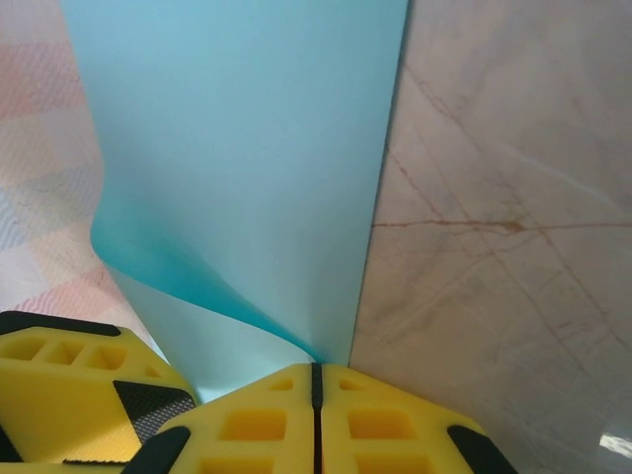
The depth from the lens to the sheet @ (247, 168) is 80 mm.
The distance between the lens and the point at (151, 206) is 111 mm.
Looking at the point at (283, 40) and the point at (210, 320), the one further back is the point at (210, 320).
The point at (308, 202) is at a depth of 74 mm.
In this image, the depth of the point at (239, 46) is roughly 68 mm.
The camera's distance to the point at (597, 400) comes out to 55 mm.
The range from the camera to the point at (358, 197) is 66 mm.
